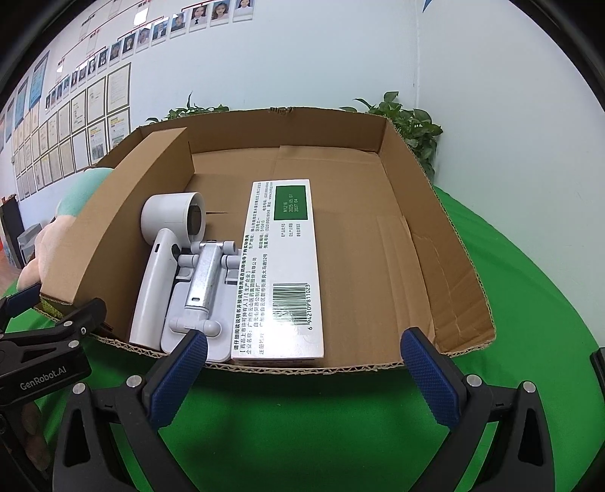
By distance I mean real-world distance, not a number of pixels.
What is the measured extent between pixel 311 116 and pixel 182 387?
15.35 inches

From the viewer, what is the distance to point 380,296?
0.701ft

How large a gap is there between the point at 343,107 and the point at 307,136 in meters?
0.872

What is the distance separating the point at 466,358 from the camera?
0.175 meters

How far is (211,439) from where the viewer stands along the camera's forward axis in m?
0.122

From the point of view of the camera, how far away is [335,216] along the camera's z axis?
273 mm

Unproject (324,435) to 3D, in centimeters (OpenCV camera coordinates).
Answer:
(1.6, 12.3, 13.2)

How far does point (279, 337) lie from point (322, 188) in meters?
0.218

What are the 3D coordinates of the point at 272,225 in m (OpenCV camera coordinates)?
(-0.028, -0.035, 0.210)

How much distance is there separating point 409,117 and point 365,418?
112.6cm

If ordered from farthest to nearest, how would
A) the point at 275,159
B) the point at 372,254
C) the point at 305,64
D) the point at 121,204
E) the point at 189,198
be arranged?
1. the point at 305,64
2. the point at 275,159
3. the point at 372,254
4. the point at 189,198
5. the point at 121,204

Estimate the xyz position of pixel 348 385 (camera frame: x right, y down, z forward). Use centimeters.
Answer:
(3.7, 9.9, 16.8)

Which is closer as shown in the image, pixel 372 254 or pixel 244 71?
pixel 372 254

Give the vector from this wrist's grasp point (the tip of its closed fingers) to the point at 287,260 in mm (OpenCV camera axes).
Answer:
(-14, -39, 60)

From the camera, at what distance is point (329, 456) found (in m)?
0.118

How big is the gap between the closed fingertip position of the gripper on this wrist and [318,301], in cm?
4.3

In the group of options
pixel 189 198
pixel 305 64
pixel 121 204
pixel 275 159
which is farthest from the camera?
pixel 305 64

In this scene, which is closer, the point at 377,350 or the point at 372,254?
the point at 377,350

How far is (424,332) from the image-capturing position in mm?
191

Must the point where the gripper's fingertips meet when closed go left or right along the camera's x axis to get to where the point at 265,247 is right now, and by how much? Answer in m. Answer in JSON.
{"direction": "left", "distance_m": 0.033}

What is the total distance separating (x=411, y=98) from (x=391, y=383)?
139.5 centimetres

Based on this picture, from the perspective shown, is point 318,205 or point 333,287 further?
point 318,205

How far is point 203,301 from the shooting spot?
181 mm

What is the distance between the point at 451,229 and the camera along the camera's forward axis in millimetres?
179

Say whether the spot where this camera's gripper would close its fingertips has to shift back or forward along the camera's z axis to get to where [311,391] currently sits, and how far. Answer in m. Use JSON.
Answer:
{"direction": "forward", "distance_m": 0.034}

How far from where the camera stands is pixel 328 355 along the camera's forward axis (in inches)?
7.10

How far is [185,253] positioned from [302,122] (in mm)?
280
